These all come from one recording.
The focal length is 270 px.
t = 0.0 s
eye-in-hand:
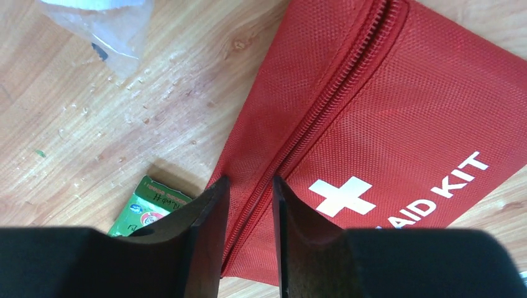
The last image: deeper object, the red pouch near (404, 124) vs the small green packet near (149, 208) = The small green packet
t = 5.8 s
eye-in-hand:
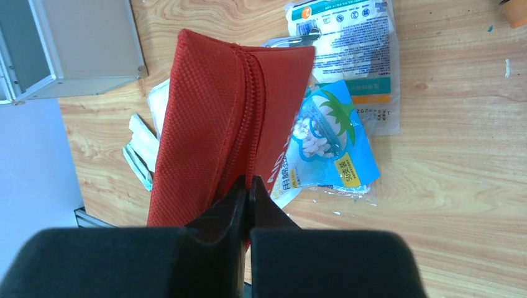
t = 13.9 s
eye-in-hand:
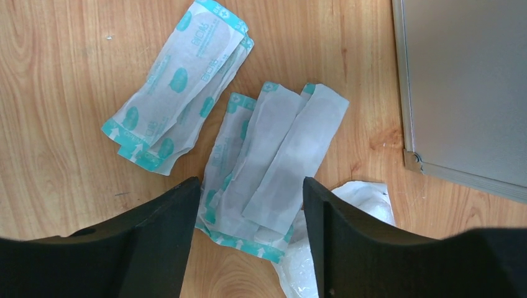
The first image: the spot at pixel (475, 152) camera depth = 0.129 meters
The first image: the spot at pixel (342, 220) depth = 0.161 meters
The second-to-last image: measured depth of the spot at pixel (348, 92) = 0.237 meters
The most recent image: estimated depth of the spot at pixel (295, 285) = 0.168 meters
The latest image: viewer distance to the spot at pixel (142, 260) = 0.075 meters
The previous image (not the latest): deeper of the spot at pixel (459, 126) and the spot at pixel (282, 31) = The spot at pixel (282, 31)
